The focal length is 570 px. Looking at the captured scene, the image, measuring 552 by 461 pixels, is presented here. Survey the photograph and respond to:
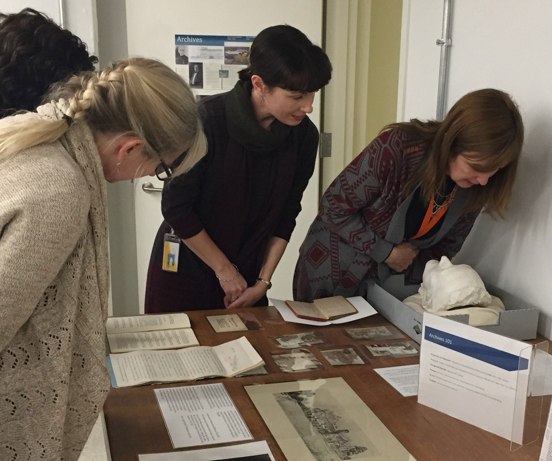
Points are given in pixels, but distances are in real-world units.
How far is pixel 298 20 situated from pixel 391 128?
1296 mm

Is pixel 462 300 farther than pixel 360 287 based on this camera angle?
No

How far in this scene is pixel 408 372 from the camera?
1300 mm

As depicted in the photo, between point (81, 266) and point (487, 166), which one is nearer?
point (81, 266)

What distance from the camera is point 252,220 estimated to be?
185 centimetres

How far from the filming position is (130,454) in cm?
98

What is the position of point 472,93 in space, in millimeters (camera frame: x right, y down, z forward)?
(499, -348, 1454)

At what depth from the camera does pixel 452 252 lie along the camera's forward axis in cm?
180

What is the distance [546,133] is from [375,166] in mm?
449

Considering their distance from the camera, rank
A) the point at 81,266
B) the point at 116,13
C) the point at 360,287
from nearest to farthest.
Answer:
the point at 81,266 < the point at 360,287 < the point at 116,13

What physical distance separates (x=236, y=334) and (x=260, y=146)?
0.57 metres

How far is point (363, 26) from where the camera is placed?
2.87 metres

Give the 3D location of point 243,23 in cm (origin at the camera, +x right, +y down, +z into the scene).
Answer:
(-15, -95, 263)

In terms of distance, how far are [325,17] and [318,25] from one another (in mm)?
126

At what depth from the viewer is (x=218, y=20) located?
2605 millimetres

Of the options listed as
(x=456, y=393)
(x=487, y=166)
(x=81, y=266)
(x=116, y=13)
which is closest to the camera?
(x=81, y=266)

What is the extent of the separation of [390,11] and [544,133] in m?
1.66

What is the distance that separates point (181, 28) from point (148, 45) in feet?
0.55

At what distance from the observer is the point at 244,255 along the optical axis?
188 centimetres

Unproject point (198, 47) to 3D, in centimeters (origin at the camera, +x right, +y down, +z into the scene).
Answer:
(-35, -83, 261)

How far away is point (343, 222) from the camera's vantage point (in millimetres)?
1685

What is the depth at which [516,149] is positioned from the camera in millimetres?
1440
